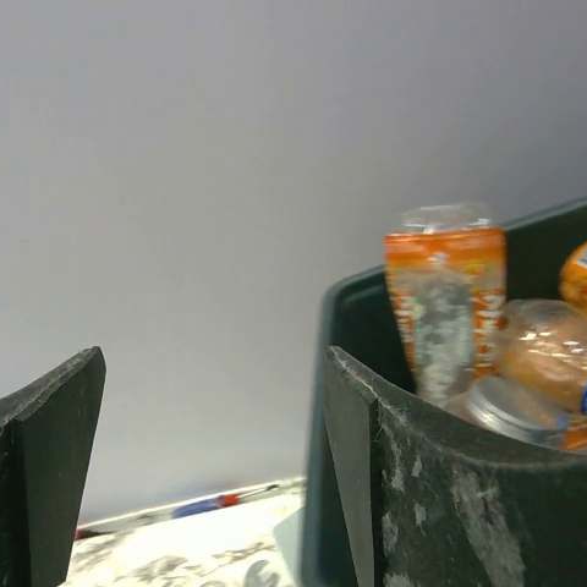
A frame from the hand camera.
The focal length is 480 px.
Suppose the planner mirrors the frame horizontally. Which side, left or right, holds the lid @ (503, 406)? Left
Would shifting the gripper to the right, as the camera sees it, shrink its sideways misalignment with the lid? Yes
